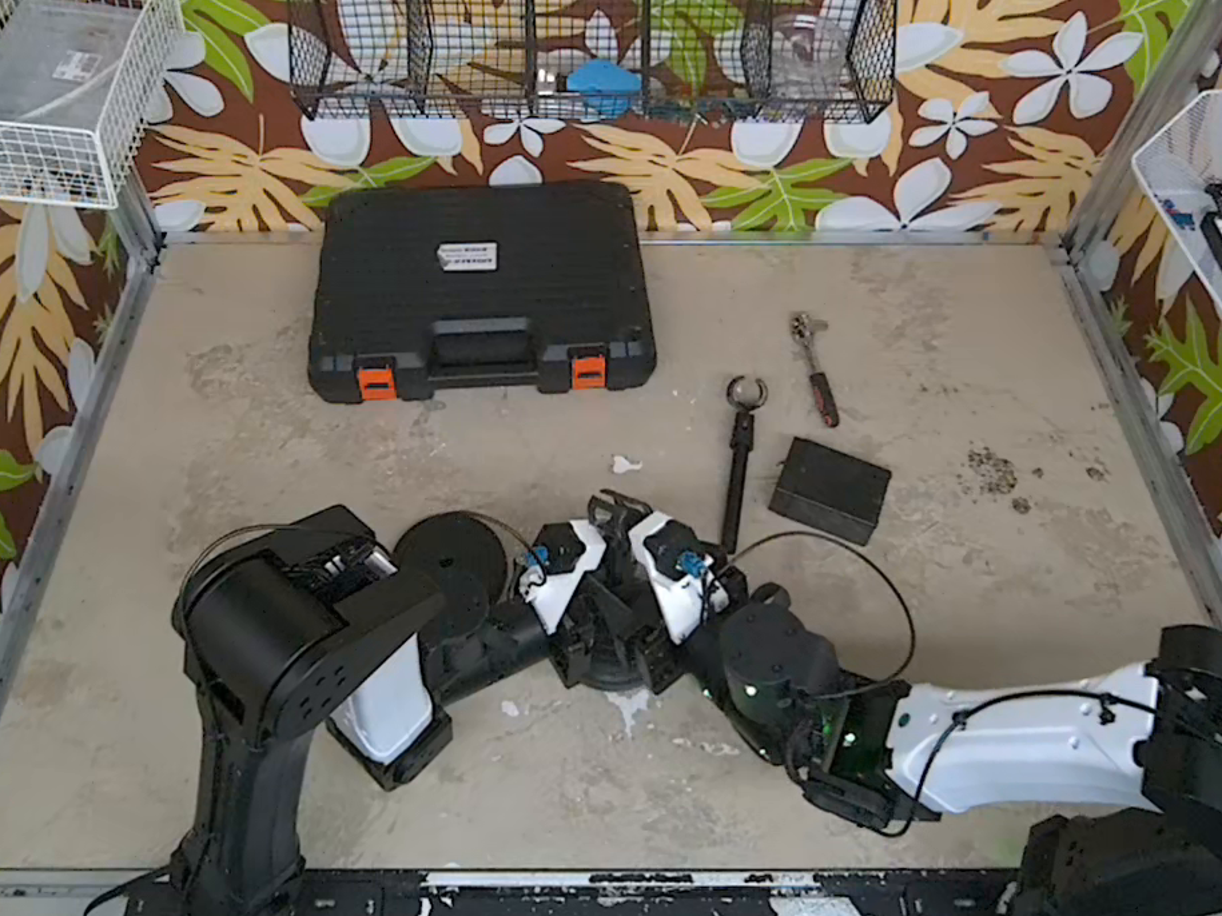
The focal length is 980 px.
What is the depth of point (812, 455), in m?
0.987
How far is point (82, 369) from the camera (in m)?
1.136
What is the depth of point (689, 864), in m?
0.794
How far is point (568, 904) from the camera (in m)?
0.776
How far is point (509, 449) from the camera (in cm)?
104.4
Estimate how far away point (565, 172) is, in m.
1.194
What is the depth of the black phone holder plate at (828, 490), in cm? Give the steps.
Real span ~ 10.5 cm
Edge pixels: (776, 470), (879, 510)
Apparent span = sqrt((879 - 776)**2 + (510 - 470)**2) = 110 px
Depth = focal length * real span / apparent span = 980 * 10.5 / 110 = 93.5 cm
